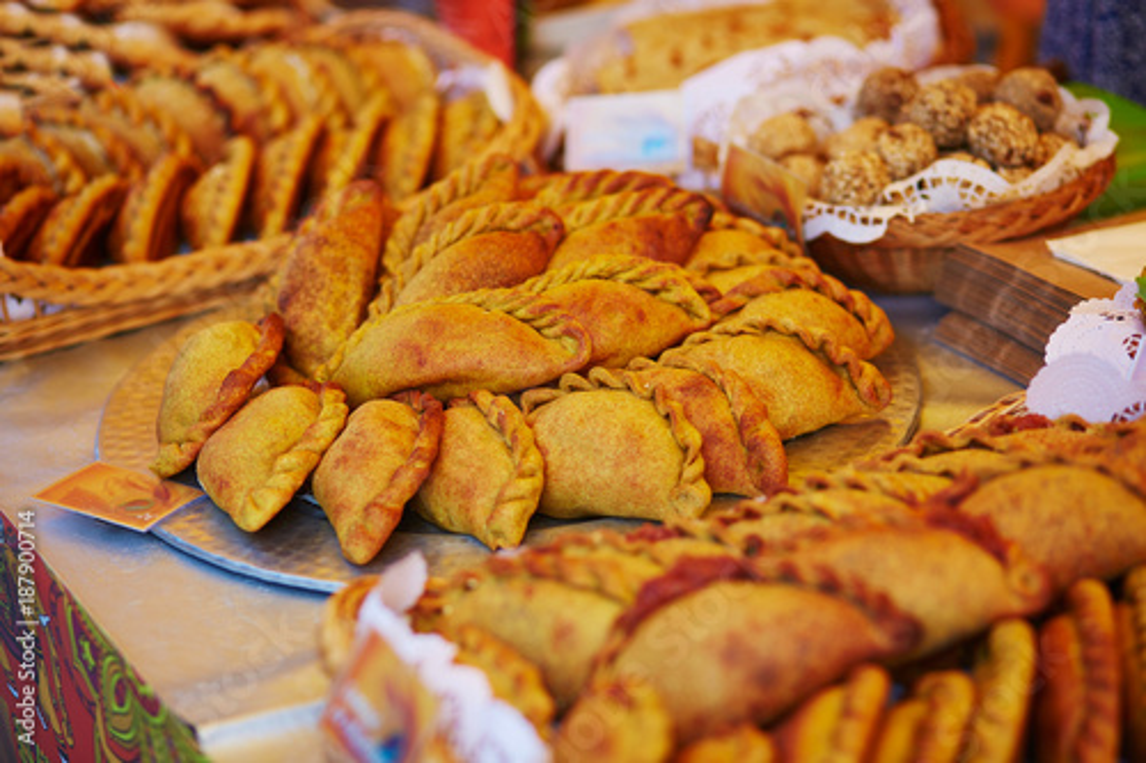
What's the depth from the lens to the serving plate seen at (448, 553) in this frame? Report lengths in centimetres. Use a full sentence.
As far as I can tell, the serving plate seen at (448, 553) is 77.4 centimeters from the camera.

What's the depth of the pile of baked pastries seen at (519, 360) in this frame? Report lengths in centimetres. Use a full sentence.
As far as I can tell, the pile of baked pastries seen at (519, 360) is 80.7 centimeters from the camera.

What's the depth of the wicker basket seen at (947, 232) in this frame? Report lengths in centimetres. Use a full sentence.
As far as I can tell, the wicker basket seen at (947, 232) is 97.2 centimeters from the camera.

